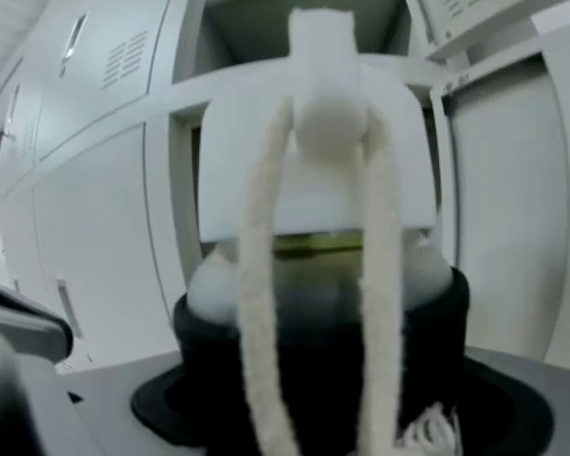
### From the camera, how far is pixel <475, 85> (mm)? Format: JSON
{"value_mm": 97}

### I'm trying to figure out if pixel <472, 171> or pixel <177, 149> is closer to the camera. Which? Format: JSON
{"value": "pixel <472, 171>"}

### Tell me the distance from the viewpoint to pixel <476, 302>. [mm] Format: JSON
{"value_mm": 125}

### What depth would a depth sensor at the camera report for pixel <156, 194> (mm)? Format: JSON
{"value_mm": 186}

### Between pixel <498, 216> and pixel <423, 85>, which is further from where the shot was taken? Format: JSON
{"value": "pixel <423, 85>"}

